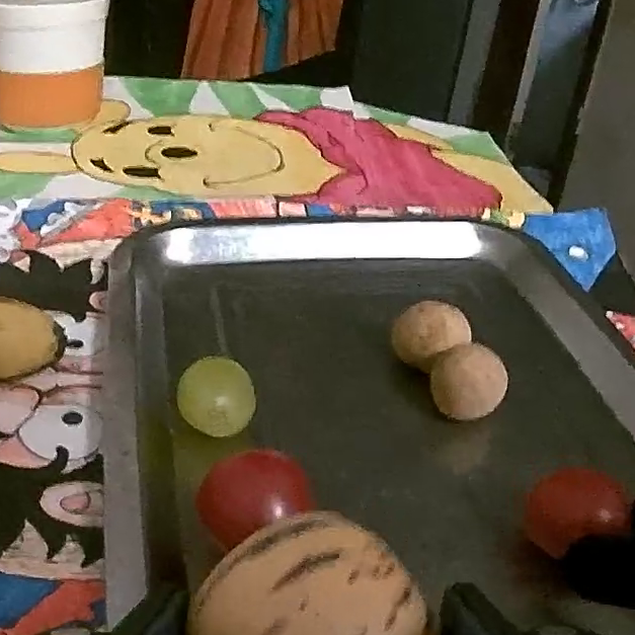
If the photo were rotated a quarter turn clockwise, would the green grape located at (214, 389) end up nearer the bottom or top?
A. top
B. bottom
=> A
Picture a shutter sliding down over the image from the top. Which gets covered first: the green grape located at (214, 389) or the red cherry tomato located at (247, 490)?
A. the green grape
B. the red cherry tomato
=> A
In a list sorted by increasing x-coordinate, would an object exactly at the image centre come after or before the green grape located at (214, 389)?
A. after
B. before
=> A
